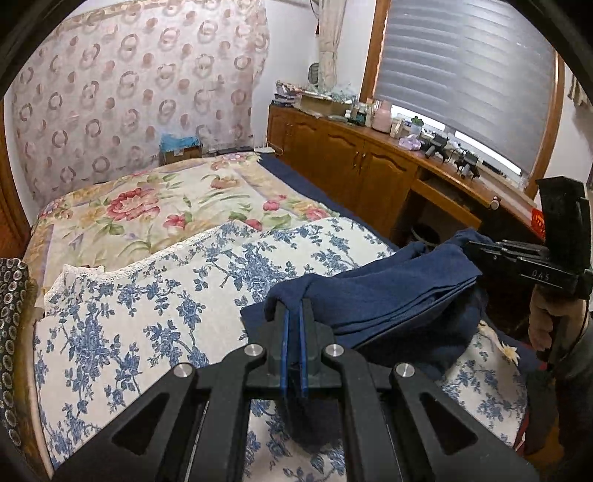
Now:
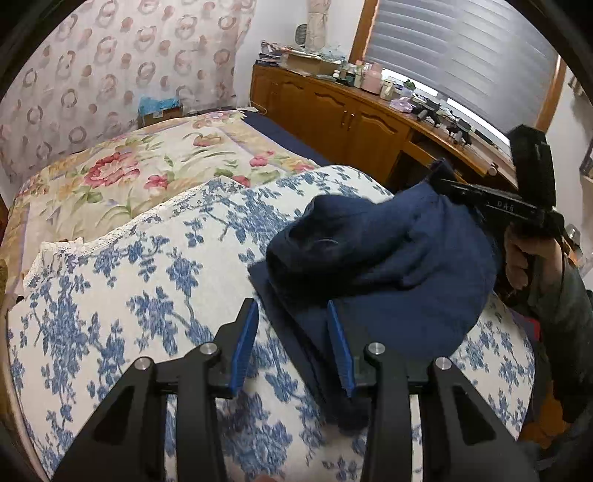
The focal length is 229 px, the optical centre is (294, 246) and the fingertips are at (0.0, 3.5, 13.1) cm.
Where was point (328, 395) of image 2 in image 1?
[292, 413]
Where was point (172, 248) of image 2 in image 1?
[182, 291]
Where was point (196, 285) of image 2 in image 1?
[199, 322]
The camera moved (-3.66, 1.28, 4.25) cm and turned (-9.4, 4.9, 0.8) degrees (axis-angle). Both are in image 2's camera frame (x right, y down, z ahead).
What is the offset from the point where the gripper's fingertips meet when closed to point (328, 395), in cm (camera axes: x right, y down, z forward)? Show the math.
Same point in image 1: (292, 413)
Lens distortion: too large to triangulate
Depth ≈ 12.5 cm
Right of the camera ≈ 2.3 cm
Down from the camera ≈ 9.7 cm
Offset = (right, down, depth) - fingertips = (2.3, 9.7, 12.5) - (0.0, 3.5, 13.1) = (2.3, 6.2, -0.6) cm
If I closed now, would that point be between the fingertips? no
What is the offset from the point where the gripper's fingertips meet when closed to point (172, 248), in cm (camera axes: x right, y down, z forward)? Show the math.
Same point in image 1: (182, 291)
Lens distortion: too large to triangulate
Depth ≈ 19.0 cm
Right of the camera ≈ -11.2 cm
Down from the camera ≈ 0.2 cm
Offset = (right, down, depth) - fingertips = (-11.2, 0.2, 19.0) - (0.0, 3.5, 13.1) = (-11.2, -3.3, 5.9) cm
If I closed now, would that point be between the fingertips? no
